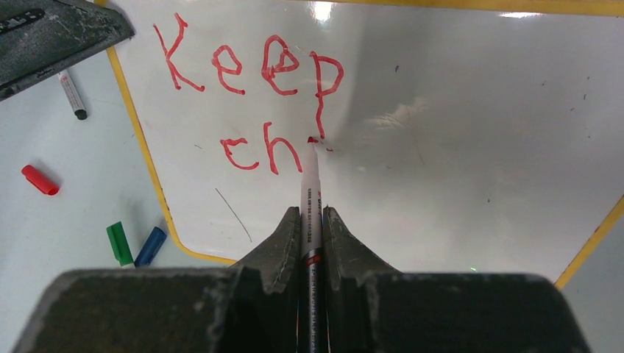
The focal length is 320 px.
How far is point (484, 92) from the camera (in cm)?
16.2
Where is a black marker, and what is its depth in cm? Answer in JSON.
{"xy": [70, 95], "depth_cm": 34.4}
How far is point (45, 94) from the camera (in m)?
0.357
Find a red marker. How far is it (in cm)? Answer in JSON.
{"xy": [35, 176], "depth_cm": 32.8}
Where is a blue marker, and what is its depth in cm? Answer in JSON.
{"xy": [157, 238], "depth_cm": 30.3}
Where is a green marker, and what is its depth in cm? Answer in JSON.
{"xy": [120, 246], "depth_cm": 28.9}
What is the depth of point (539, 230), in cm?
20.6
